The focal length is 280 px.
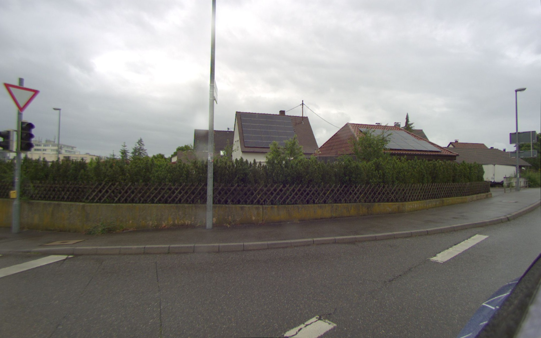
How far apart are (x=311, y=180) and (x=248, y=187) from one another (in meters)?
2.07

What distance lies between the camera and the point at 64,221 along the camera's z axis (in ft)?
26.1

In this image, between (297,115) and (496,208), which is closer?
(496,208)

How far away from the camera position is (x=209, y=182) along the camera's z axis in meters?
7.27

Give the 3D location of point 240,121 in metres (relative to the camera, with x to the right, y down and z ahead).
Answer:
(-3.10, -4.99, 32.73)

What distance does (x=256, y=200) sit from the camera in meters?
7.80

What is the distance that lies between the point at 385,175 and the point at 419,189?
62.9 inches

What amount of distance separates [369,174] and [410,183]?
155 cm

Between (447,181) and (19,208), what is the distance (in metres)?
15.6

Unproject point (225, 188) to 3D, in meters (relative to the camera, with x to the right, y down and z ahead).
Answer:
(-1.16, 0.60, 7.87)

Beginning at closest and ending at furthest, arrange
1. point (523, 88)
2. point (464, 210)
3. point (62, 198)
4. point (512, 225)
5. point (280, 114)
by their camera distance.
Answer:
point (512, 225) → point (62, 198) → point (464, 210) → point (523, 88) → point (280, 114)

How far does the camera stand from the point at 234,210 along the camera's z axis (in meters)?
7.73

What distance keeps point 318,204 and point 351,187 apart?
127 cm

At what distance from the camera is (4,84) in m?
7.46

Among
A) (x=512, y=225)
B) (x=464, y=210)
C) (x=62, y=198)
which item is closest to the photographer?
(x=512, y=225)

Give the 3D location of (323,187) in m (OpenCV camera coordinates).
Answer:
(1.82, 0.66, 8.92)

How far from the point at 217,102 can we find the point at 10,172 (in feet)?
24.3

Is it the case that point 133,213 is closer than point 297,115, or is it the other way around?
point 133,213

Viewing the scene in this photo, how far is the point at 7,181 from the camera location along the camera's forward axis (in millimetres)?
8802

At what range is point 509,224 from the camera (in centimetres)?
791

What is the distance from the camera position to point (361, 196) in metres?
8.86

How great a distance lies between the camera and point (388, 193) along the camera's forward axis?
9.67 meters

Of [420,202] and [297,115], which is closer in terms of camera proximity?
[420,202]
